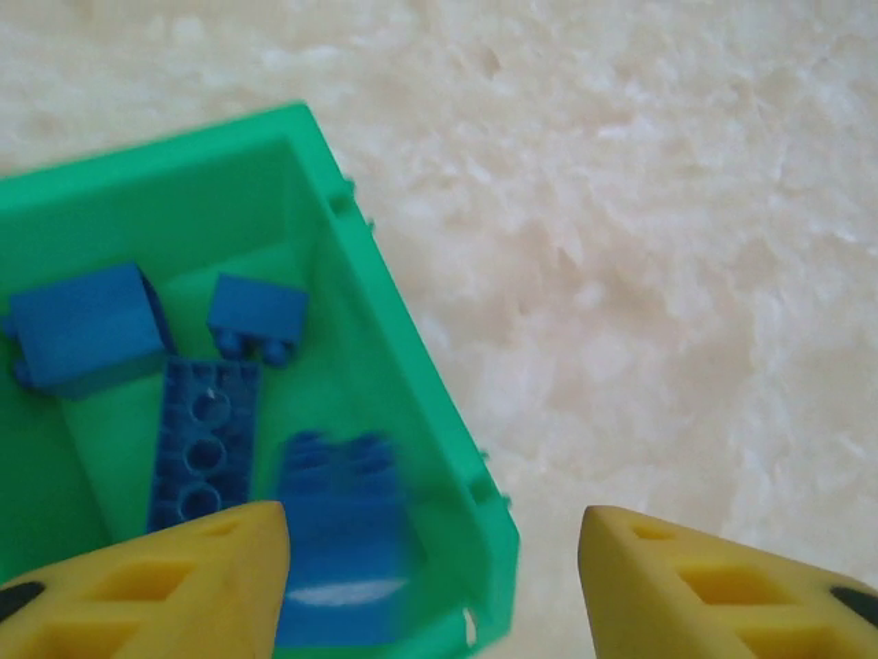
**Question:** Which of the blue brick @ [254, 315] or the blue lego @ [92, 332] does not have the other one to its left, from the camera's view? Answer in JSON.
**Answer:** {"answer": "the blue lego"}

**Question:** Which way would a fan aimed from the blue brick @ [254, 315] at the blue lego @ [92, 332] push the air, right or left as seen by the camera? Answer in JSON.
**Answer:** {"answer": "left"}

